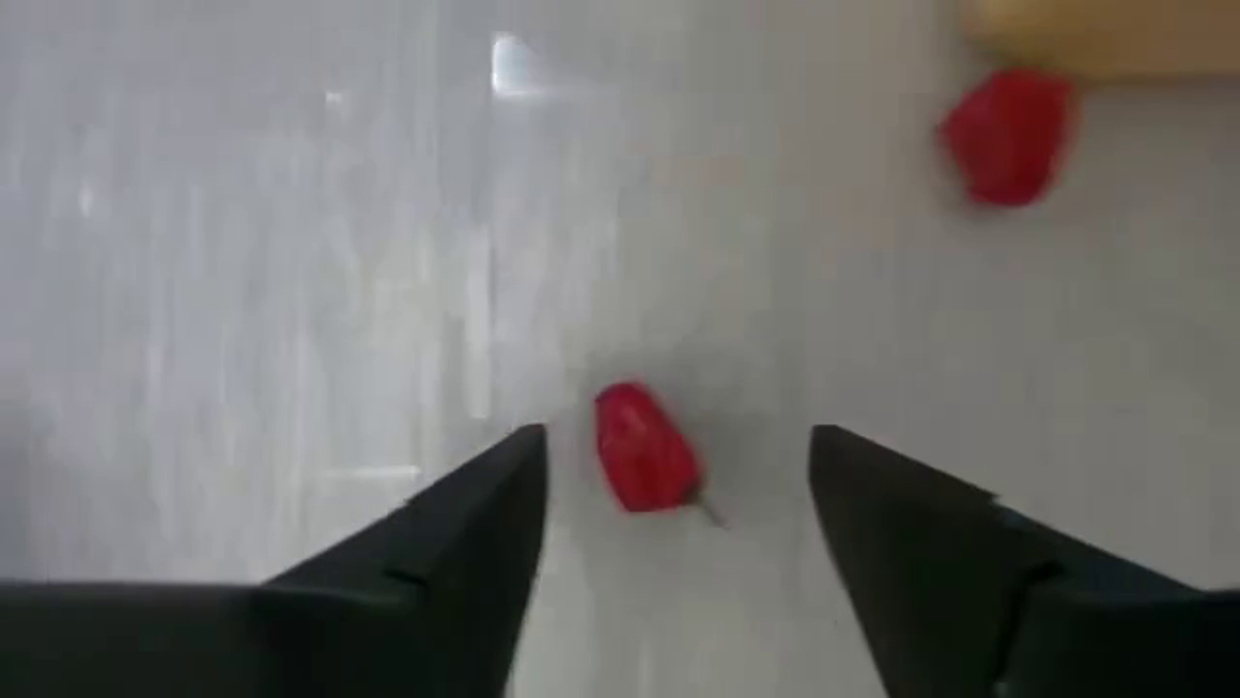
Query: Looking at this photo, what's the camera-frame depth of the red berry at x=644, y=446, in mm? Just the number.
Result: 162
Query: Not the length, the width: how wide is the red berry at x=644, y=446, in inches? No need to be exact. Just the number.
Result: 1
